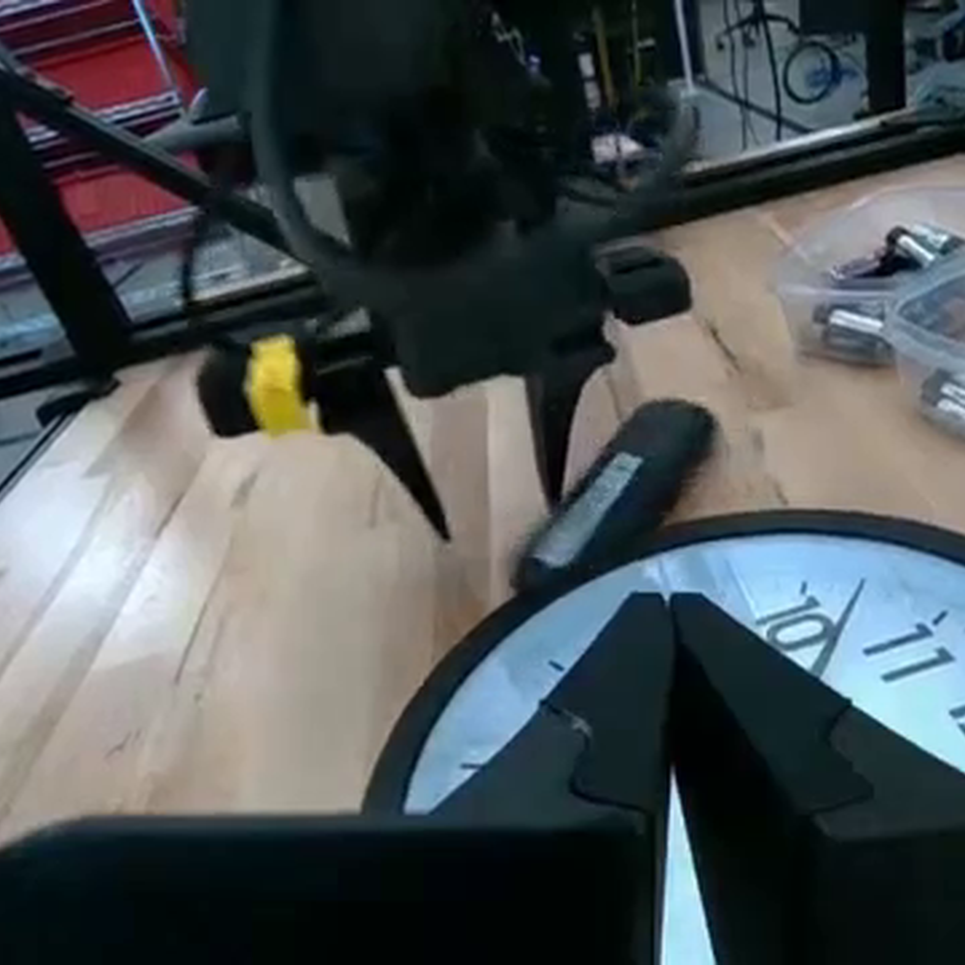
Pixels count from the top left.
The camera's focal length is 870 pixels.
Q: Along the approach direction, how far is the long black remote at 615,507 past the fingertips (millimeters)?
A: 225 mm
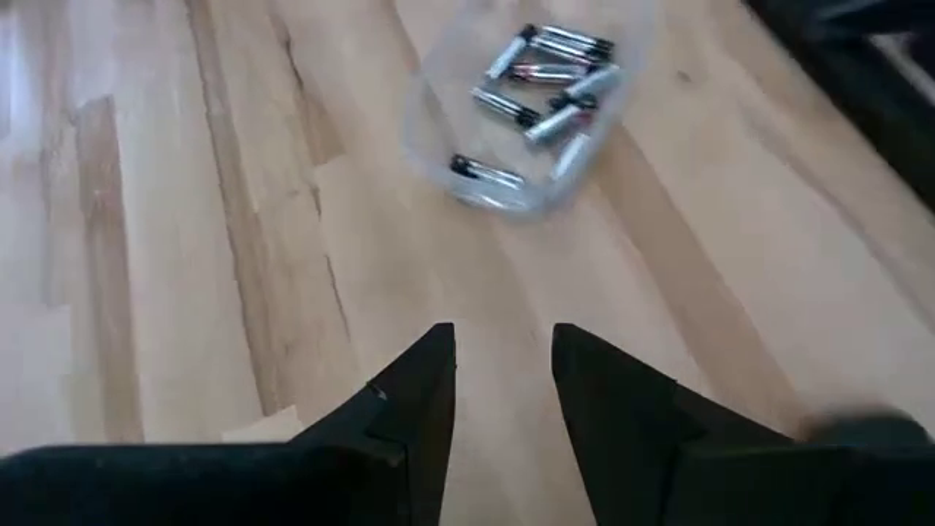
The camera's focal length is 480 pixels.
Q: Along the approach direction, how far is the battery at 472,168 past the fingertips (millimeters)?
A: 171 mm
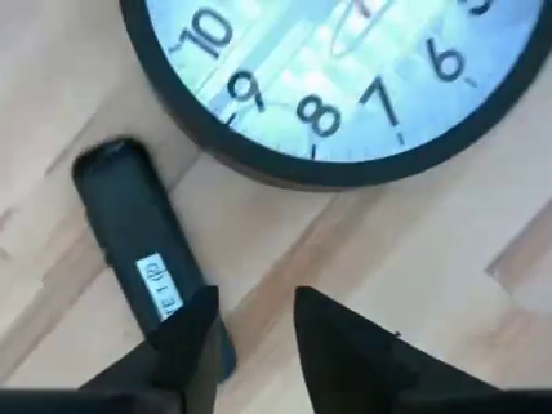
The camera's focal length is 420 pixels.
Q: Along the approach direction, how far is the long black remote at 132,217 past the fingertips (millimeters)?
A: 128 mm
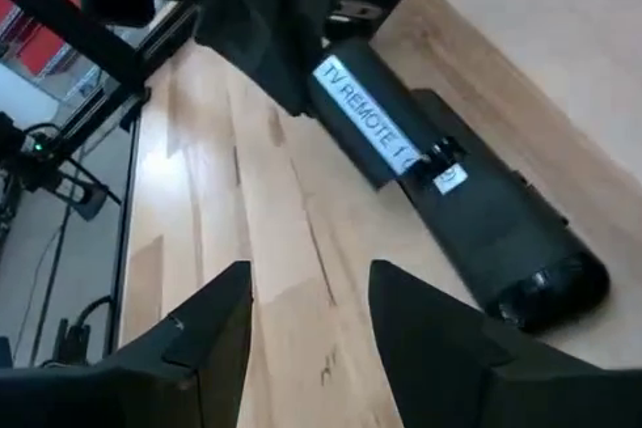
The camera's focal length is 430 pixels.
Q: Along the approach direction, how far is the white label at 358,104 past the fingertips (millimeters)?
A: 82 mm
